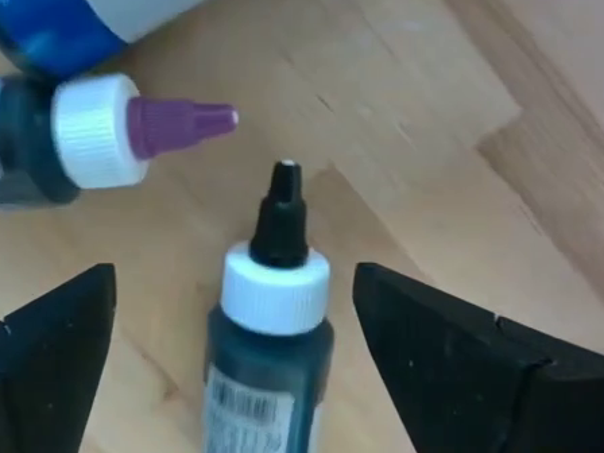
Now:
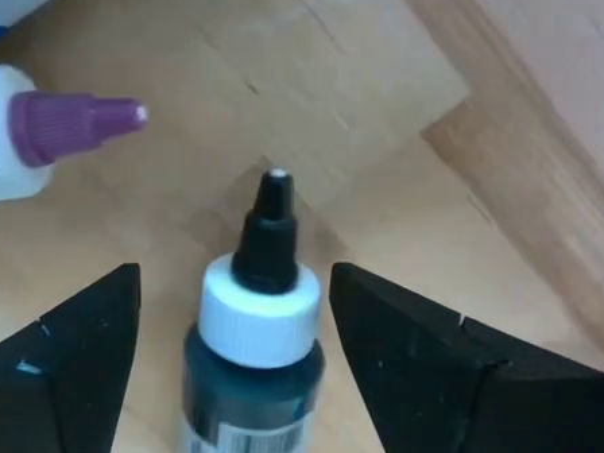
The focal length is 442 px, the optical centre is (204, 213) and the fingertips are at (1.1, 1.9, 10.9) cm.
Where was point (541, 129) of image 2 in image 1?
[589, 147]
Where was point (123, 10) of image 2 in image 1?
[222, 32]
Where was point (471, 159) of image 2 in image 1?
[521, 172]
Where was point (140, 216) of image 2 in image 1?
[217, 213]
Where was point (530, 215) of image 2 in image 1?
[579, 226]
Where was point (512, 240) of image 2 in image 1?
[561, 251]
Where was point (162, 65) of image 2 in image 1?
[249, 79]
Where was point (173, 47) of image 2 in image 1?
[259, 65]
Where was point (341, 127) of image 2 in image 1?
[402, 138]
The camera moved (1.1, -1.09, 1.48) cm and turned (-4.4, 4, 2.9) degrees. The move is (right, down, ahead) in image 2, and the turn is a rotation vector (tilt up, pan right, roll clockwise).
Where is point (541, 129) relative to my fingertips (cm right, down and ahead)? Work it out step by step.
Same point in image 1: (589, 147)
Lens distortion: small
With the camera's turn undone = (589, 147) rotated by (4.4, -4, -2.9) degrees = (539, 99)
Parallax in y = 99 - 129 = -30 px
Pixels from centre = 99 - 213 = -114 px
Depth = (focal length * move down - pixels from centre * move ahead) / parallax = (442 * (-1.09) - (-114) * 1.48) / (-30) = (-481.78 - (-168.72)) / (-30) = -313.06 / (-30) = 10.4 cm
Right of the camera ~ 8.1 cm
Down from the camera ~ -2.0 cm
From the fingertips = (right, down, depth) - fingertips = (8.1, -2.0, 10.4) - (1.1, 1.9, 10.9) = (7.0, -3.9, -0.5) cm
Would the fingertips close on that exact spot? no
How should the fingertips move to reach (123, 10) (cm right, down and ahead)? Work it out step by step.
Same point in image 1: (222, 32)
Lens distortion: small
With the camera's turn undone = (222, 32) rotated by (4.4, -4, -2.9) degrees = (181, -9)
Parallax in x = 181 - 123 = 58 px
Pixels from centre = 181 - 204 = -23 px
Depth = (focal length * move right - pixels from centre * move ahead) / parallax = (442 * 1.1 - (-23) * 1.48) / 58 = (486.2 - (-34.04)) / 58 = 520.24 / 58 = 9.0 cm
Right of the camera = (x - centre x) * depth / focal length = (123 - 204) * 9.0 / 442 = -1.6 cm
Down from the camera = (y - centre y) * depth / focal length = (10 - 213) * 9.0 / 442 = -4.1 cm
From the fingertips = (right, down, depth) - fingertips = (-1.6, -4.1, 9.0) - (1.1, 1.9, 10.9) = (-2.7, -6.0, -1.9) cm
Would the fingertips close on that exact spot? no
